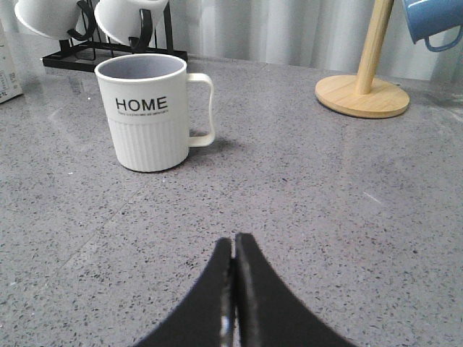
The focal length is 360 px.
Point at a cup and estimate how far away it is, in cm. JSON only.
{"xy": [142, 86], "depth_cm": 30.0}
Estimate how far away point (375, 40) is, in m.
0.464
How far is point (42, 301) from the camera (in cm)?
23.2
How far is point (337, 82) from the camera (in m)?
0.542
